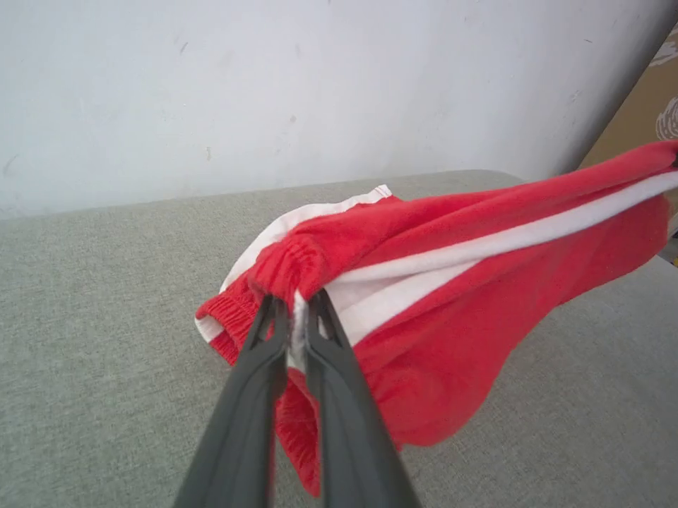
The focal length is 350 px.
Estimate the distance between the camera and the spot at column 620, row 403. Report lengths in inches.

10.0

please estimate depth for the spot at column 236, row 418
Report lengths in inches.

2.3

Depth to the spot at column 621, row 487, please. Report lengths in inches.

8.3

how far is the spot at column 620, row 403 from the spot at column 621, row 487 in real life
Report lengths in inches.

2.5

